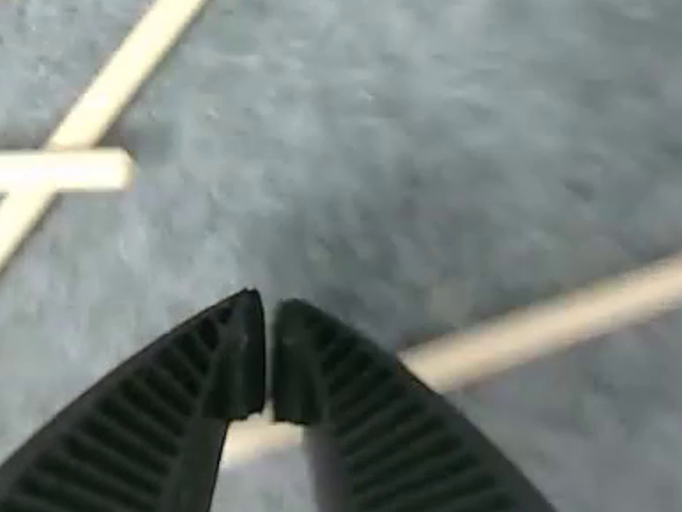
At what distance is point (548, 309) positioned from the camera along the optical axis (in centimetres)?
13.9

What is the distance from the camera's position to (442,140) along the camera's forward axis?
0.132 m

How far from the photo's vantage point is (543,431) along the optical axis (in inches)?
5.61

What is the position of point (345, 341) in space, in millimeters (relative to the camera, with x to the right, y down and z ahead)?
(1, 13, 120)

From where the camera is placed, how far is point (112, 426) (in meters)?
0.099

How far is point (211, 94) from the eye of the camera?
0.416 feet

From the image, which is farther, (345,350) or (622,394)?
(622,394)

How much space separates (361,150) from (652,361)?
2.49 inches

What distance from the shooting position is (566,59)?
0.132 meters

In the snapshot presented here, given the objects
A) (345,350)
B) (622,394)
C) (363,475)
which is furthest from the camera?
(622,394)

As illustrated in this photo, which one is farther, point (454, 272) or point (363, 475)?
point (454, 272)

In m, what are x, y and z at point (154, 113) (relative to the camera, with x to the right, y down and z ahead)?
(-0.030, -0.023, 0.126)

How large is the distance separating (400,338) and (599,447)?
41 millimetres

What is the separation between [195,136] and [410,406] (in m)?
0.055

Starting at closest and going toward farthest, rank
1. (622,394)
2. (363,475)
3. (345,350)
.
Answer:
(363,475)
(345,350)
(622,394)

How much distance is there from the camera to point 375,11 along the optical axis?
0.127 meters

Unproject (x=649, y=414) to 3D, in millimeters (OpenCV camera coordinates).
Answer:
(54, 28, 144)

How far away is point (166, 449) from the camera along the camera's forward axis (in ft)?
0.322

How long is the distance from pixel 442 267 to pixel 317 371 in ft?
0.109

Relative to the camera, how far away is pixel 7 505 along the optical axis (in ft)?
0.285

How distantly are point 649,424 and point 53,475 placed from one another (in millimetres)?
101

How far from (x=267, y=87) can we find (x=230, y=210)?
2.1cm
